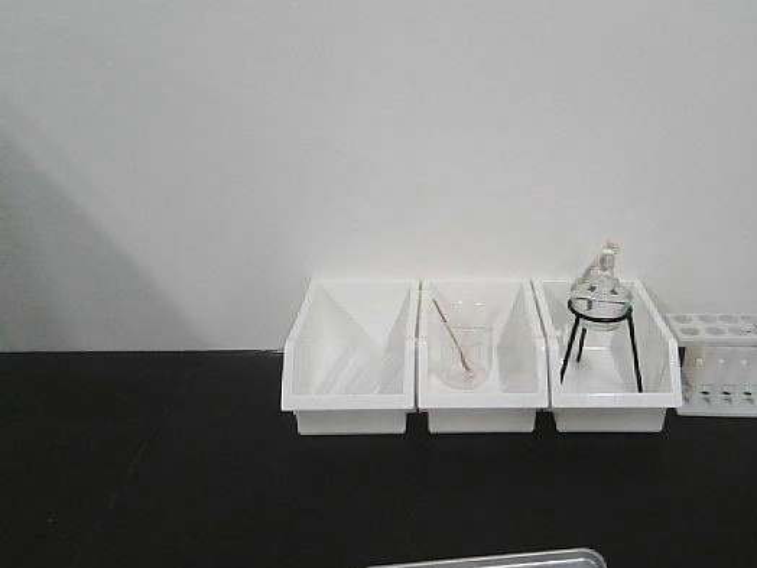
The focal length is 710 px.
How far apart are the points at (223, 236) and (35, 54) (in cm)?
31.0
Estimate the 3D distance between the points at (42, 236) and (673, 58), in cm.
87.5
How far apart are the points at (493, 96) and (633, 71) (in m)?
0.18
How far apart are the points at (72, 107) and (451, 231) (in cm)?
51.2
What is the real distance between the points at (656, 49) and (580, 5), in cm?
11.4
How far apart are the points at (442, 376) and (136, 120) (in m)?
0.52
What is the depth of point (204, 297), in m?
1.02
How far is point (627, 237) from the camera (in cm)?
99.3
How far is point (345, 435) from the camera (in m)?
0.86
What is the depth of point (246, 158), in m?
0.94
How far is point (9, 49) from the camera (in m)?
0.88
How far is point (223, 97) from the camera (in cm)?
91.7
